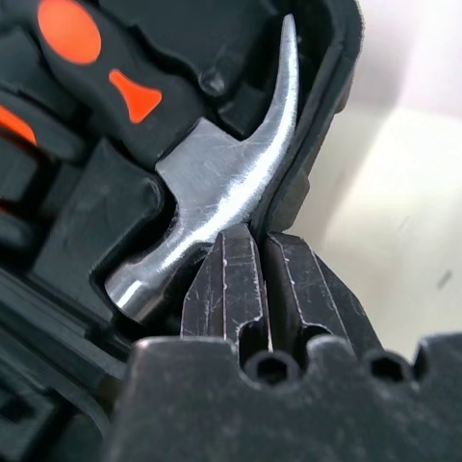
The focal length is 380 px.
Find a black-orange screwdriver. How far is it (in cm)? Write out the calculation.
Location: (148, 108)
Endpoints: (70, 91), (125, 33)
Size in pixels = √((125 − 70)² + (91 − 33)²) = 80 px
Actual size ≈ 2.8 cm
Distance from the camera = focal length × actual size ÷ size in pixels = 380 × 2.8 ÷ 80 = 13.3 cm
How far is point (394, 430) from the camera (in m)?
0.042
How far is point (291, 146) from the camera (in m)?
0.105
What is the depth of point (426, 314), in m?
0.106
